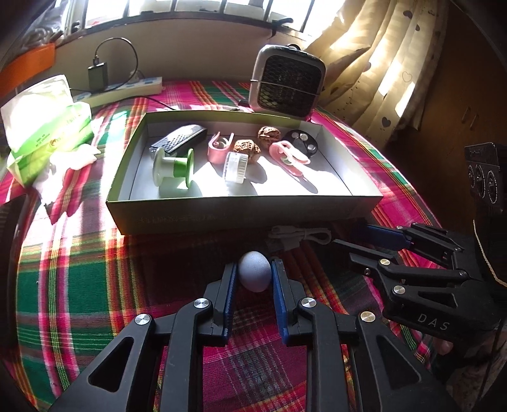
How far into the scene is the grey egg-shaped ball, counting from the camera? Use cm. Use a full sentence.

From the lens, the grey egg-shaped ball is about 10.8 centimetres away.

Edge to edge, how wide is the grey egg-shaped ball? Use cm. Use a full sentence.

From the image, the width of the grey egg-shaped ball is estimated at 1.9 centimetres.

Who is nearer to the camera, the cardboard box or the plaid cloth? Use a full sentence.

Between the cardboard box and the plaid cloth, the one closer to the camera is the plaid cloth.

